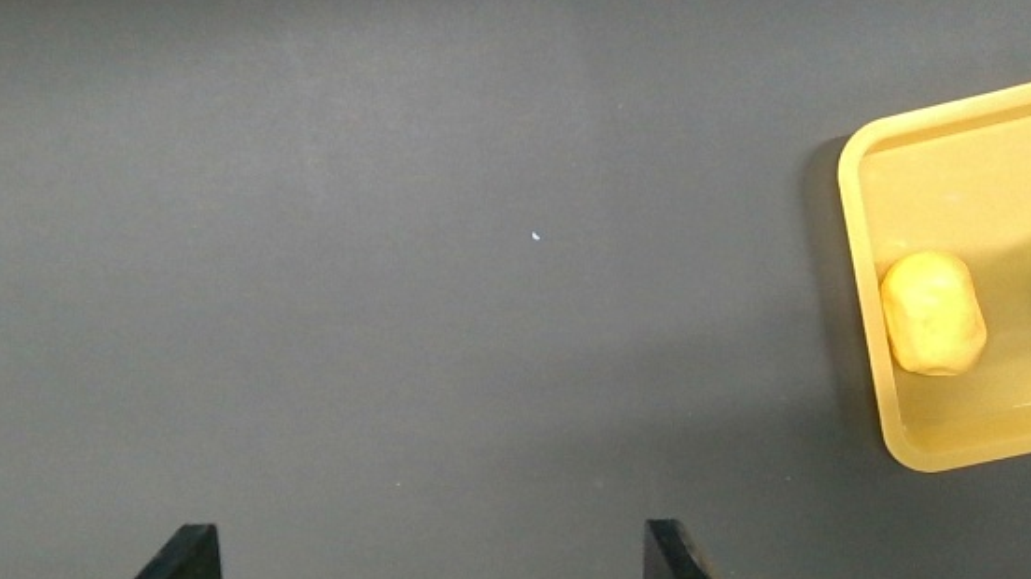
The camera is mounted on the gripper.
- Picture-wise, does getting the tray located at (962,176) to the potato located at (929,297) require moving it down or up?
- Down.
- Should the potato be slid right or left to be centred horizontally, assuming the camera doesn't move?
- Left.
